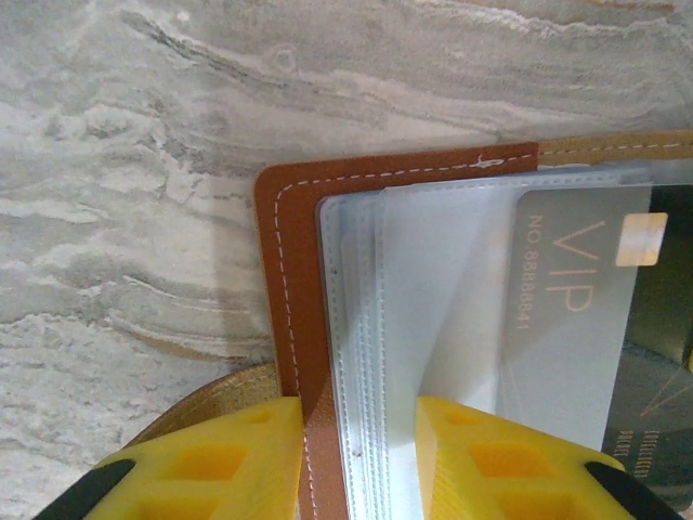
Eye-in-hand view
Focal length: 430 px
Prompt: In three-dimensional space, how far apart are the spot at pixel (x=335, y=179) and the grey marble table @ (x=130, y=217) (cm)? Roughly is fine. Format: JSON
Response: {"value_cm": 4}

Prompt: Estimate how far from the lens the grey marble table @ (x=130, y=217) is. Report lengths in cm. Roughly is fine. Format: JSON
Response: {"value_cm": 8}

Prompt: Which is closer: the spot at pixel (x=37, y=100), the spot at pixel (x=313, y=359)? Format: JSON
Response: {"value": "spot at pixel (x=37, y=100)"}

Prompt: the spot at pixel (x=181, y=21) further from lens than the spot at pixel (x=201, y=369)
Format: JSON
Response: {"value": false}

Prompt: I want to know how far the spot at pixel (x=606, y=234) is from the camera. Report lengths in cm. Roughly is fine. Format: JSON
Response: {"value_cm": 8}

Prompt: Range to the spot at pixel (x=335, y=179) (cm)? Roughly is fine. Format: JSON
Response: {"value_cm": 8}

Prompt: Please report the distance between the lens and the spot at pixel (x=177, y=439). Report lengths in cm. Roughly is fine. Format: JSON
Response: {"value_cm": 7}

